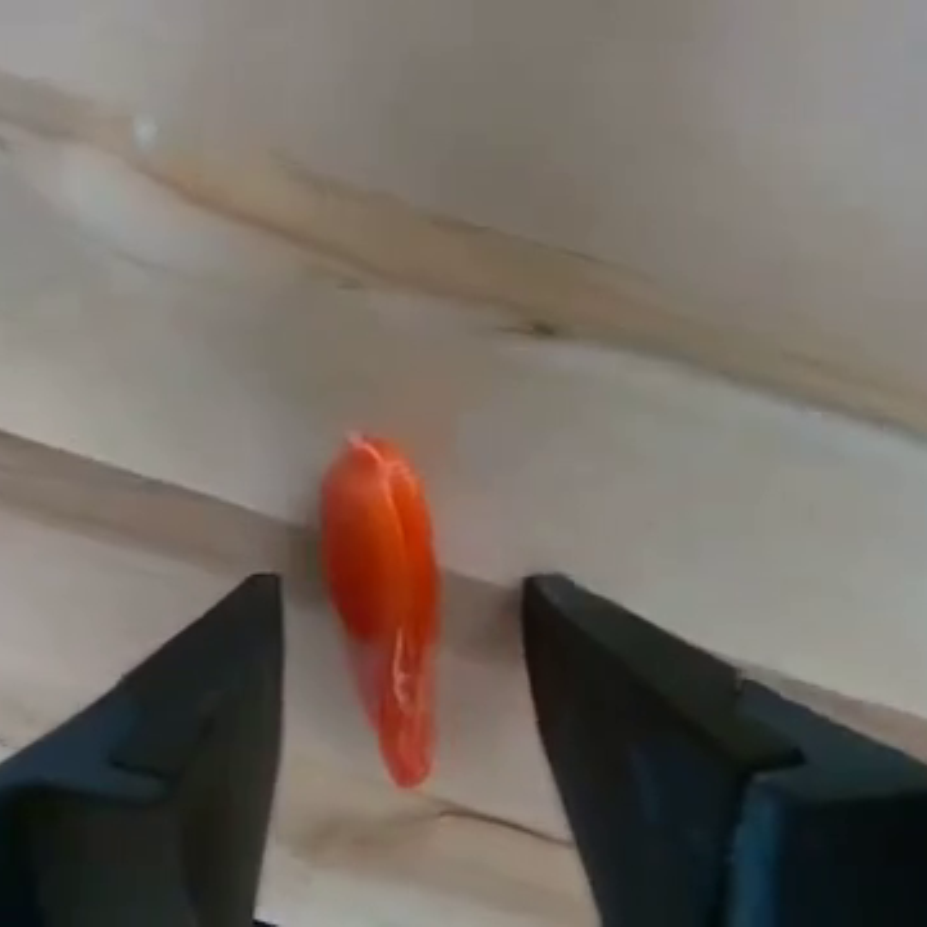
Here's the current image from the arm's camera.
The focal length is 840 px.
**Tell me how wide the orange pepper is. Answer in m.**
0.012 m

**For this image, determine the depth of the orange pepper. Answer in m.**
0.101 m

